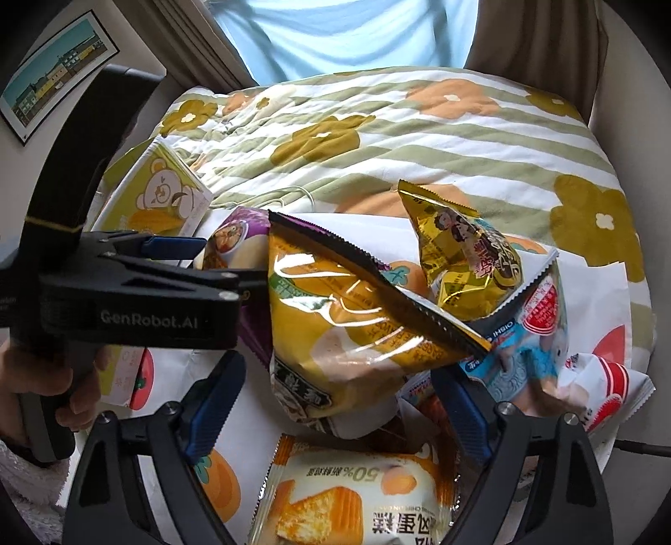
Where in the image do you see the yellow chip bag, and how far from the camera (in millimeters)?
(347,336), 93 millimeters

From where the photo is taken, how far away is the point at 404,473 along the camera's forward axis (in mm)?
92

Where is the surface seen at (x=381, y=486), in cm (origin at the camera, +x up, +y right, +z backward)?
(-8.9, 2.1, -8.7)

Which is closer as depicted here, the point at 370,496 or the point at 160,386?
the point at 370,496

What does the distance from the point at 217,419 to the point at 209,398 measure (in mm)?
11

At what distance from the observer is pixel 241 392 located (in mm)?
185

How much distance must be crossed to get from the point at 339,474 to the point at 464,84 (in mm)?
952

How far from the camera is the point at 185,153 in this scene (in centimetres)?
80.4

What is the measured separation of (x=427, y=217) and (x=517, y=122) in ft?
2.079

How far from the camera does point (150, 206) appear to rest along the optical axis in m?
0.212

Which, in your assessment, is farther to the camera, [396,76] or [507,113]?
[396,76]

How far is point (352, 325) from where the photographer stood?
9.4 cm

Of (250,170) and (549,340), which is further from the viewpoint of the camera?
(250,170)

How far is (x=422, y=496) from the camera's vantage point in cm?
7.9

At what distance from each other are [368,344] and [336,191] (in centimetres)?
43.9

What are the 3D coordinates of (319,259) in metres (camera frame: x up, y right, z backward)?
(0.011, -0.007, -0.113)

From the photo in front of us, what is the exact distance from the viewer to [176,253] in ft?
0.569

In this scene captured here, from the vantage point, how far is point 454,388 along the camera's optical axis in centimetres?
8.4
